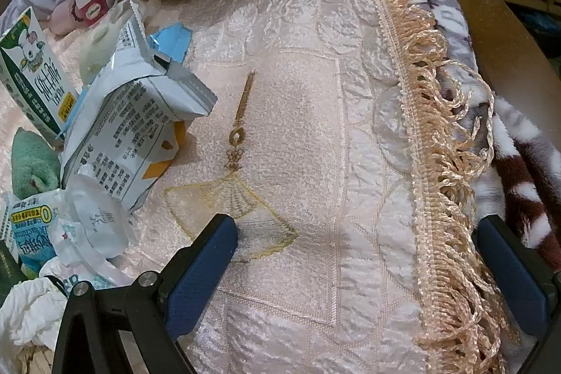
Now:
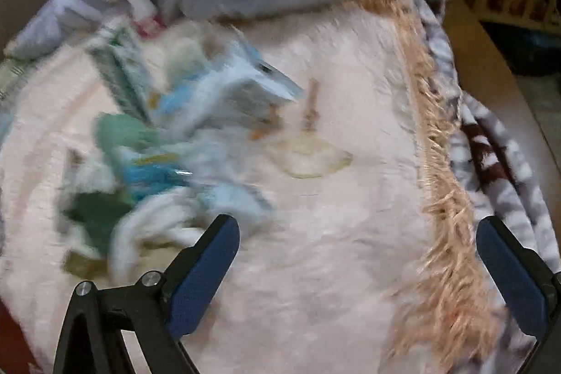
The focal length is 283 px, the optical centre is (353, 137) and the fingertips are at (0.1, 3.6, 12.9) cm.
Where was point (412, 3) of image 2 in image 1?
out of view
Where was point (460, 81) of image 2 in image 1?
[481, 71]
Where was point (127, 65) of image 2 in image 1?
[26, 70]
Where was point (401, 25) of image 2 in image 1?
out of view
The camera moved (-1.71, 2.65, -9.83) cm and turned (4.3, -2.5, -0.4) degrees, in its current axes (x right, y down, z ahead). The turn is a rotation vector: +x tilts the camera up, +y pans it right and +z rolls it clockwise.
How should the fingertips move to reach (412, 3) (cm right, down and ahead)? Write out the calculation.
Same point in image 1: out of view, so can't triangulate
Depth ≈ 30.0 cm
Right of the camera ≈ 6.8 cm
Down from the camera ≈ -15.7 cm
Offset = (right, down, depth) - fingertips = (6.8, -15.7, 30.0) - (0.1, 3.6, 12.9) = (6.7, -19.3, 17.1) cm
Between the fingers? no
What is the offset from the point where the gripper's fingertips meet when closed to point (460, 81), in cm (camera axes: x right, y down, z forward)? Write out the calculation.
Same point in image 1: (481, 71)
Lens distortion: noticeable, but triangulation still works here
Corrected for the turn = (481, 71) rotated by (-4.3, 2.5, 0.4) degrees = (495, 93)
Parallax in x = 495 - 460 = 35 px
Pixels from centre = 495 - 353 = 142 px
Depth = (focal length * move right - pixels from centre * move ahead) / parallax = (283 * (-1.71) - 142 * (-9.83)) / 35 = (-483.93 - (-1395.86)) / 35 = 911.93 / 35 = 26.1 cm
Right of the camera ≈ 10.5 cm
Down from the camera ≈ -5.6 cm
Offset = (right, down, depth) - fingertips = (10.5, -5.6, 26.1) - (0.1, 3.6, 12.9) = (10.4, -9.2, 13.2) cm
Between the fingers? no
